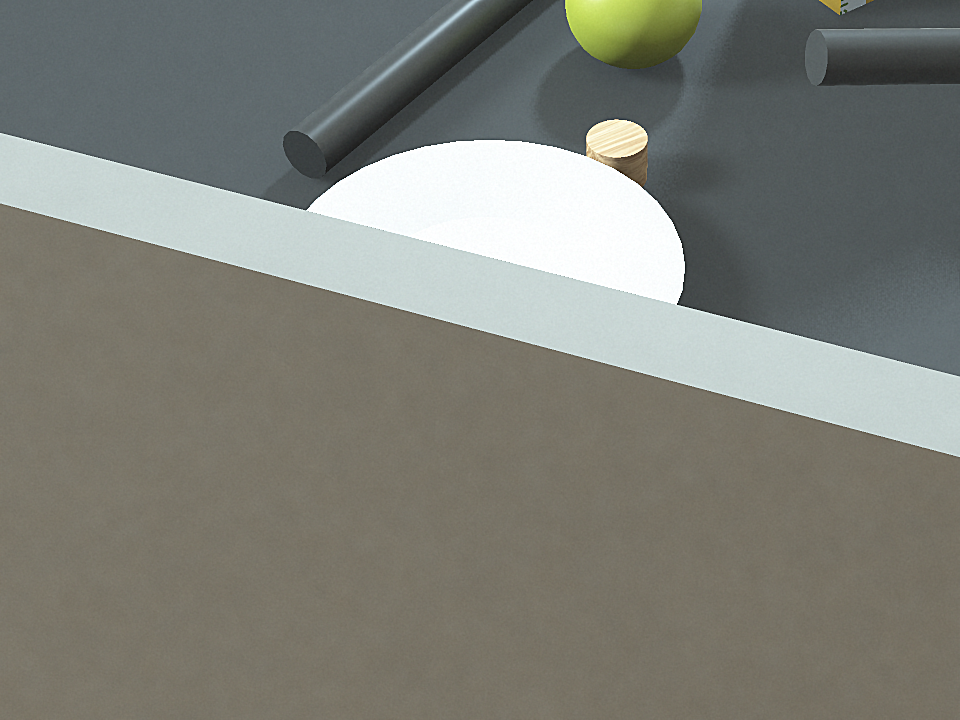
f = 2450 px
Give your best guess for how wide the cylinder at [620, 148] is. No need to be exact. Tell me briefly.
Just about 1 inch.
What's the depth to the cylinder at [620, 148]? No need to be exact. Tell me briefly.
42 inches from the camera.
